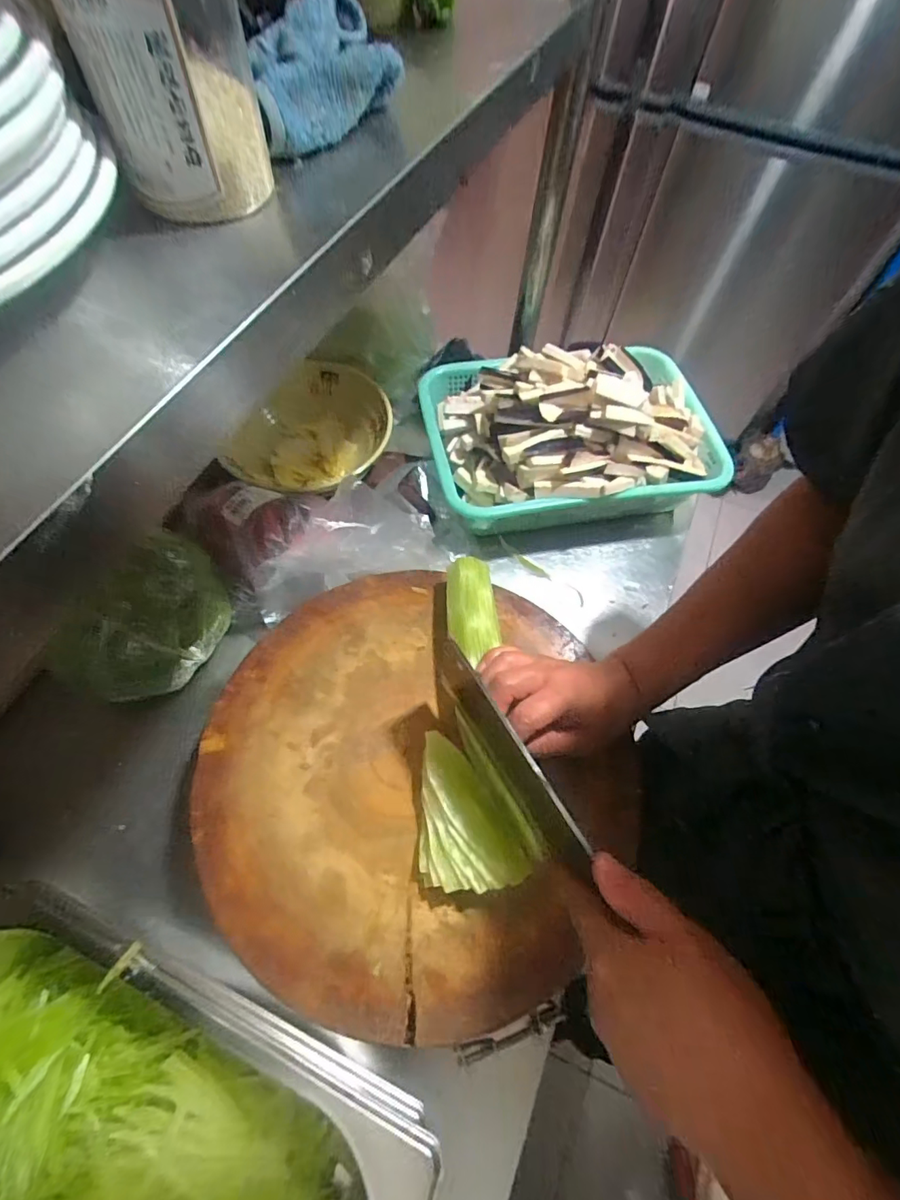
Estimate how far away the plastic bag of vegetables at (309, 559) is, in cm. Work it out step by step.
Opposite edges: (197, 543), (423, 469)
Physical span ≈ 24.9 cm
Span in pixels = √((423 − 197)² + (543 − 469)²) = 238 px
Focal length ≈ 510 px
Depth = focal length × physical span ÷ span in pixels = 510 × 24.9 ÷ 238 = 53.4 cm
